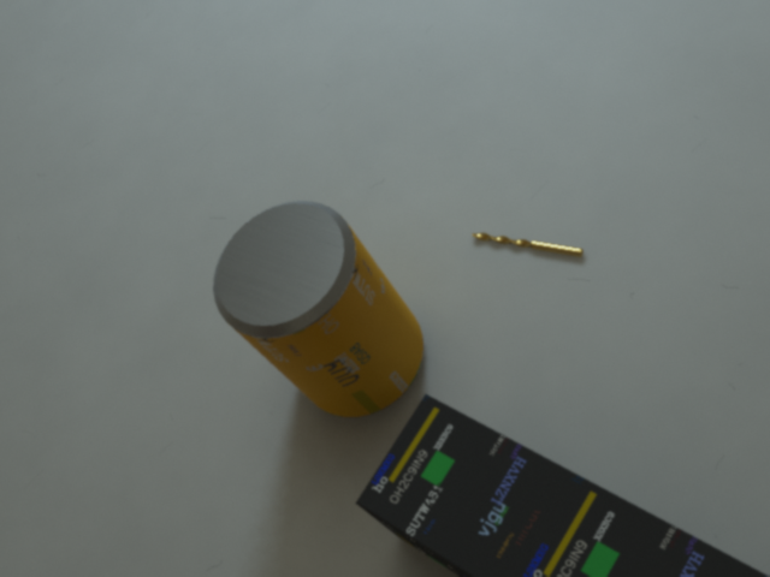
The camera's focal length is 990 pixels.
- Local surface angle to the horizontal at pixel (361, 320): 90°
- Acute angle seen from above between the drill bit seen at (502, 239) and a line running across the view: 23°
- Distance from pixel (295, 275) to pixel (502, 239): 147 mm
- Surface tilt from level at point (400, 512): 0°
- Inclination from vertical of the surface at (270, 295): 90°
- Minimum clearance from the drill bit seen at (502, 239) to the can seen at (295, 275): 56 mm
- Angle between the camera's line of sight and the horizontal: 55°
